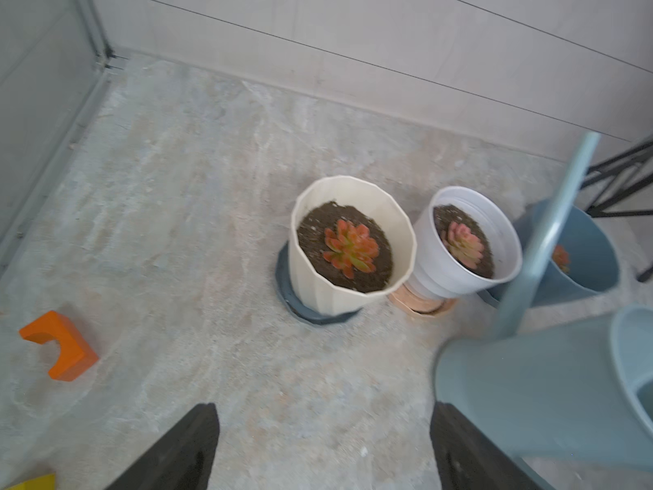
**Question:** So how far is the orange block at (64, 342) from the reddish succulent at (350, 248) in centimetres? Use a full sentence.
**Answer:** The distance from the orange block at (64, 342) to the reddish succulent at (350, 248) is 29.6 centimeters.

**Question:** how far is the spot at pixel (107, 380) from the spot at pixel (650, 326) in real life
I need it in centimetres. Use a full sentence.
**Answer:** Between the spot at pixel (650, 326) and the spot at pixel (107, 380), the distance is 49.5 centimeters.

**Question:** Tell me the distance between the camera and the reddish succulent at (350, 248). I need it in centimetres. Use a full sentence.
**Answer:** Seen from the camera, the reddish succulent at (350, 248) lies at a depth of 30.6 centimeters.

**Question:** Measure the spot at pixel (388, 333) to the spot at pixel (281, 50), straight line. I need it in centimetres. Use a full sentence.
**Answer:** The real-world distance between the spot at pixel (388, 333) and the spot at pixel (281, 50) is approximately 53.0 centimeters.

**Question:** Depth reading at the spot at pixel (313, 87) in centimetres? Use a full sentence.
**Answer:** The spot at pixel (313, 87) lies at roughly 60.5 centimeters from the camera.

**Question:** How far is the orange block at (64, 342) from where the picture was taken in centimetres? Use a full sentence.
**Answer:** The camera sees the orange block at (64, 342) at a depth of 26.0 centimeters.

